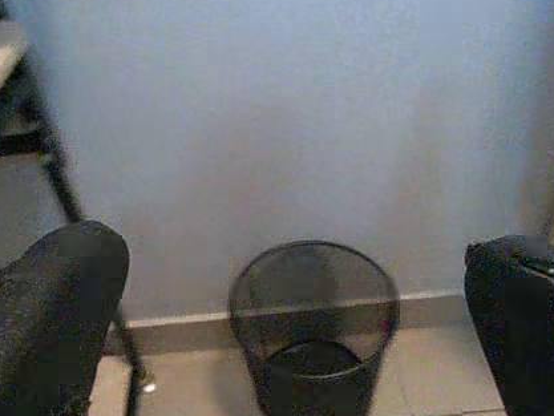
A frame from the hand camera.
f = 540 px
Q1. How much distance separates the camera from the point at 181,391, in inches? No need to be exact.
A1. About 38 inches.

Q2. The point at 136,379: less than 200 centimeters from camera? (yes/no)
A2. Yes.

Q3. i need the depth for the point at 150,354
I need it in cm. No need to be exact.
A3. About 102 centimeters.

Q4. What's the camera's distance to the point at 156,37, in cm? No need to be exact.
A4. About 69 centimeters.

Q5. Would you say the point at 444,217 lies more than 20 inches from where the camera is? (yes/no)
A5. Yes.

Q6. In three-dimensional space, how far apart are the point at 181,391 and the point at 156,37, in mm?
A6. About 613 millimeters.

